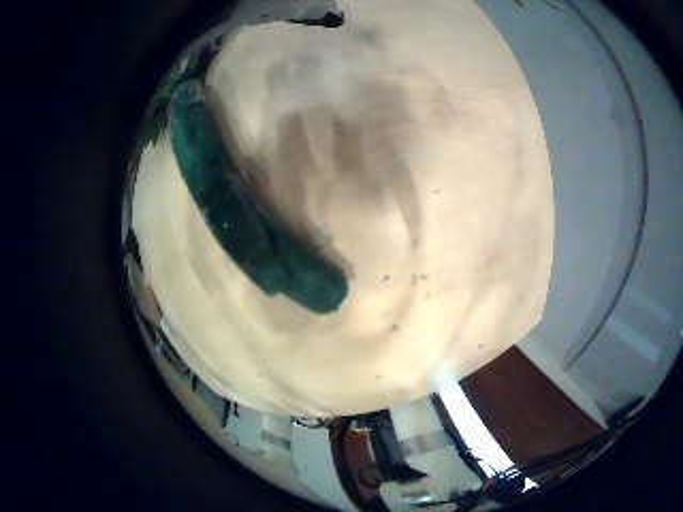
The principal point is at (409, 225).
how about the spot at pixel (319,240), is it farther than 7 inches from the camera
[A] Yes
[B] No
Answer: B
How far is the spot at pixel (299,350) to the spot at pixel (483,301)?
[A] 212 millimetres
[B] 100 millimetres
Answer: A
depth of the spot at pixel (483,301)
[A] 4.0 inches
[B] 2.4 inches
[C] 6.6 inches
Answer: C
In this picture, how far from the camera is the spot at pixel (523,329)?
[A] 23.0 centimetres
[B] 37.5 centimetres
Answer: A
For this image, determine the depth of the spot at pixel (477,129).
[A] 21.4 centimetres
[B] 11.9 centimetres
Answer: B
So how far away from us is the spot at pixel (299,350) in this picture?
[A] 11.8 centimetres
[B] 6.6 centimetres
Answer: A
